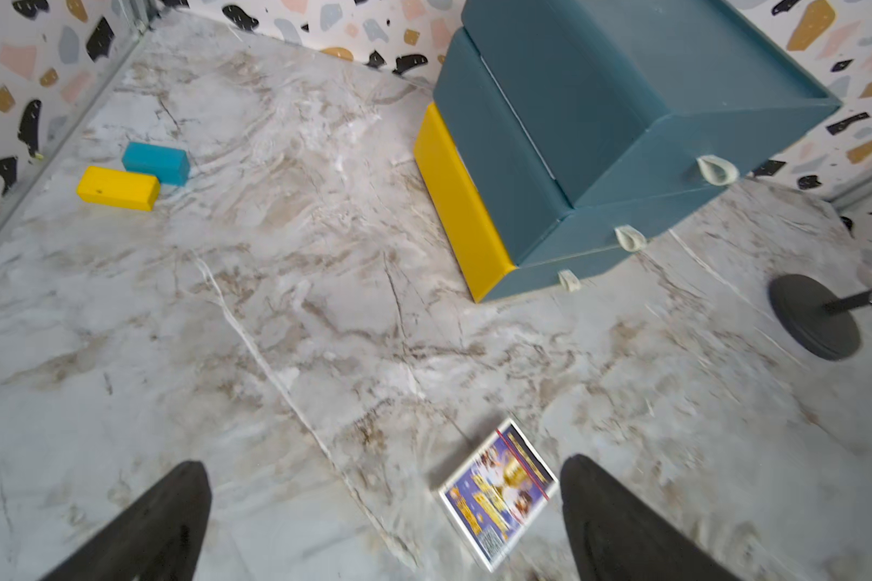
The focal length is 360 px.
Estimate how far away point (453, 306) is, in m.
0.369
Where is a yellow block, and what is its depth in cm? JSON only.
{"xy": [118, 188], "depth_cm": 33.0}
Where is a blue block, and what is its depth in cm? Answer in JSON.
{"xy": [156, 162], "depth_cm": 33.9}
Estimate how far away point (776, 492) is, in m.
0.354
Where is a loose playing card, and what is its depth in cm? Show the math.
Pixel: (497, 491)
Opposite edges: (461, 531), (539, 455)
Apparent size = sqrt((539 - 461)^2 + (531 - 455)^2) = 109 px
Real size ≈ 8.7 cm
Distance from the camera = focal length * real size / apparent size = 360 * 8.7 / 109 = 28.7 cm
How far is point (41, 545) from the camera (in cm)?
22.5
